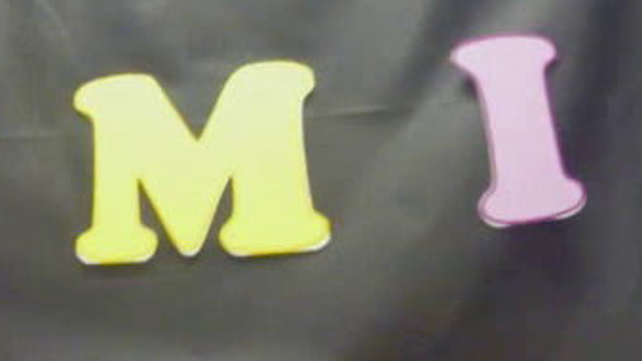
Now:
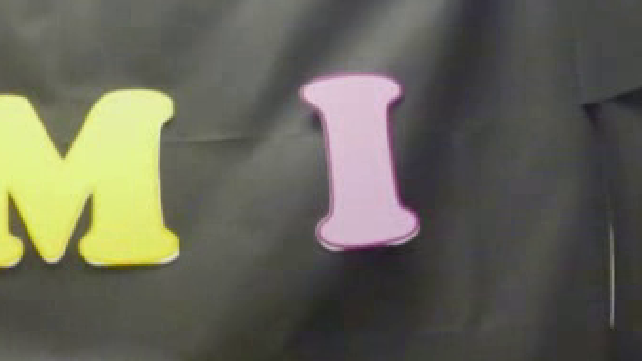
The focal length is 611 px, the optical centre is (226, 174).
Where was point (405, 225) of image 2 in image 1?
[572, 196]
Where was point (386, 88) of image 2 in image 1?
[540, 49]
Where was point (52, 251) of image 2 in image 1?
[189, 242]
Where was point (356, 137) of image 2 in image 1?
[514, 103]
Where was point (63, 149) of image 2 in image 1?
[196, 129]
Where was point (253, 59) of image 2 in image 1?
[394, 25]
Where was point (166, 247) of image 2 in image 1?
[315, 232]
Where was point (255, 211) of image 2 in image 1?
[410, 188]
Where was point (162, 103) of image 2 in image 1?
[301, 75]
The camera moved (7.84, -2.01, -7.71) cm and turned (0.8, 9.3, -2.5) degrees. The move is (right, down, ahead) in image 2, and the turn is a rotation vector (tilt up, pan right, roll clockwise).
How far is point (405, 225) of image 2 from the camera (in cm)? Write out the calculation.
Match in image 1: (572, 196)
Lens distortion: too large to triangulate
Estimated depth ~ 91.5 cm
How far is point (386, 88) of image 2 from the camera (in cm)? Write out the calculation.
Match in image 1: (540, 49)
Lens distortion: too large to triangulate
Estimated depth ~ 94.8 cm
